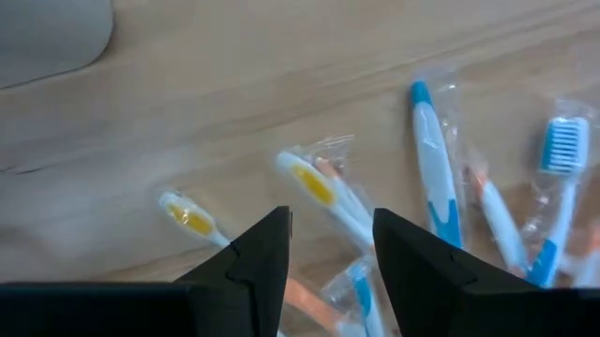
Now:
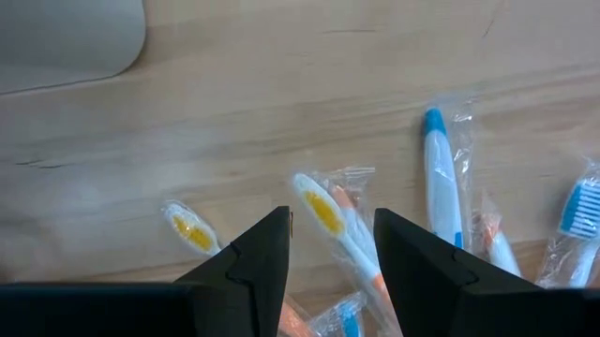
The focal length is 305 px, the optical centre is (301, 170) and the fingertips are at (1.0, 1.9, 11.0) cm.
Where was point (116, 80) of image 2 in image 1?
[87, 71]
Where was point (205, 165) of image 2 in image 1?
[193, 149]
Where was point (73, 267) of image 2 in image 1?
[71, 271]
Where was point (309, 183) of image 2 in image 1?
[294, 161]
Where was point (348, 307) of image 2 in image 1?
[358, 269]
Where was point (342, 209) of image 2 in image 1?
[329, 179]
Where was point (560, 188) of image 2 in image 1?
[535, 129]
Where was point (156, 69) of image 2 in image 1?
[127, 56]
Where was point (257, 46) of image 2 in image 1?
[230, 21]
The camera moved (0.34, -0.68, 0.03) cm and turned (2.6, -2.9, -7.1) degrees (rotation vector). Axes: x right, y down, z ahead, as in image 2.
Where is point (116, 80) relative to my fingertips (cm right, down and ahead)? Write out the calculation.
Same point in image 1: (87, 71)
Lens distortion: small
Without the rotation = (87, 71) rotated by (-2.6, 2.9, 7.1) degrees = (124, 66)
Parallax in y = 66 - 80 = -14 px
Pixels from centre = 66 - 170 = -104 px
Depth = (focal length * move down - pixels from centre * move ahead) / parallax = (305 * (-0.68) - (-104) * 0.03) / (-14) = (-207.4 - (-3.12)) / (-14) = -204.28 / (-14) = 14.6 cm
Right of the camera ~ -9.0 cm
Down from the camera ~ -4.4 cm
From the fingertips = (right, down, depth) - fingertips = (-9.0, -4.4, 14.6) - (1.0, 1.9, 11.0) = (-10.0, -6.3, 3.6) cm
Between the fingers? no
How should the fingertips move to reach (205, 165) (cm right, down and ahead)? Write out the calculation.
Same point in image 1: (193, 149)
Lens distortion: small
Without the rotation = (193, 149) rotated by (-2.6, 2.9, 7.1) degrees = (213, 151)
Parallax in y = 151 - 165 = -14 px
Pixels from centre = 151 - 170 = -19 px
Depth = (focal length * move down - pixels from centre * move ahead) / parallax = (305 * (-0.68) - (-19) * 0.03) / (-14) = (-207.4 - (-0.57)) / (-14) = -206.83 / (-14) = 14.8 cm
Right of the camera = (x - centre x) * depth / focal length = (205 - 301) * 14.8 / 305 = -4.7 cm
Down from the camera = (y - centre y) * depth / focal length = (165 - 170) * 14.8 / 305 = -0.2 cm
From the fingertips = (right, down, depth) - fingertips = (-4.7, -0.2, 14.8) - (1.0, 1.9, 11.0) = (-5.7, -2.1, 3.8) cm
Between the fingers? no
